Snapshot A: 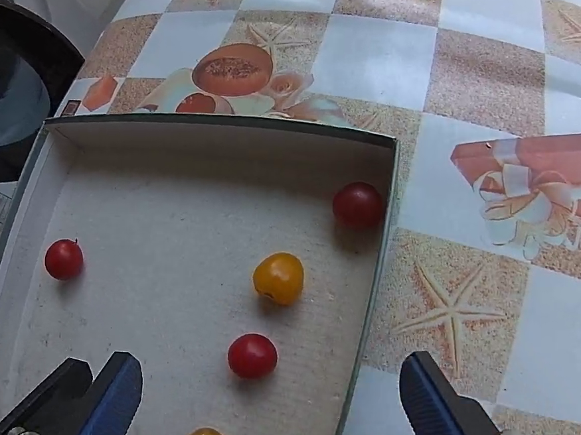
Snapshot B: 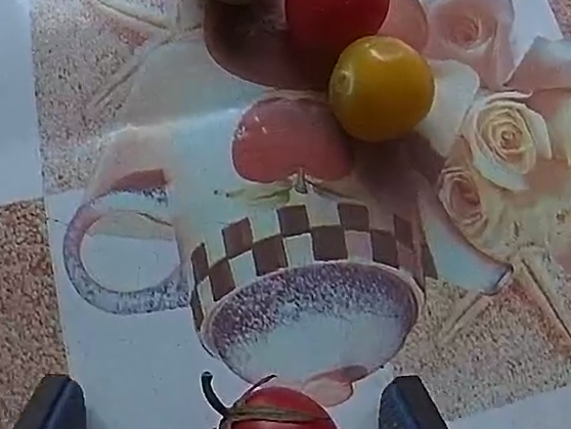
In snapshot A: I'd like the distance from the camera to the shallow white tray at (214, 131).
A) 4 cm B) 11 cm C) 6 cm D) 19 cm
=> D
